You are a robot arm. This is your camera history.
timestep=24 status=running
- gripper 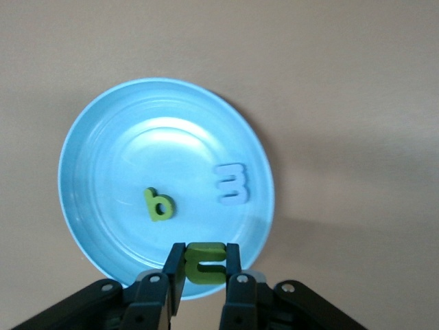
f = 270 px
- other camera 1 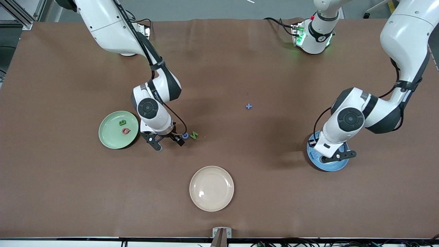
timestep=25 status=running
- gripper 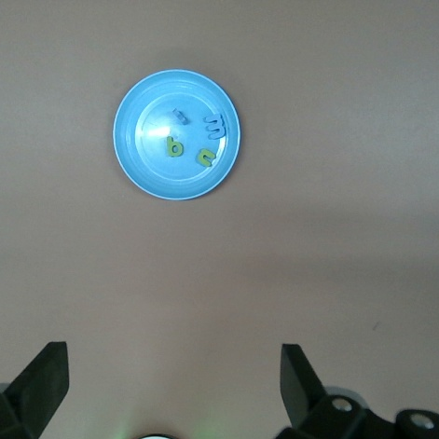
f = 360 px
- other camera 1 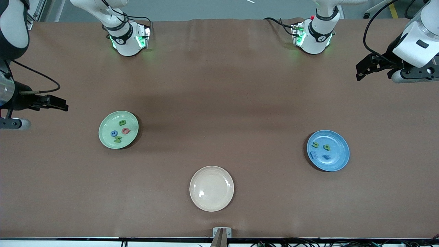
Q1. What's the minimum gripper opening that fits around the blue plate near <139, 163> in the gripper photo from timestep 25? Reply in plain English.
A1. I'd say 20.0 cm.

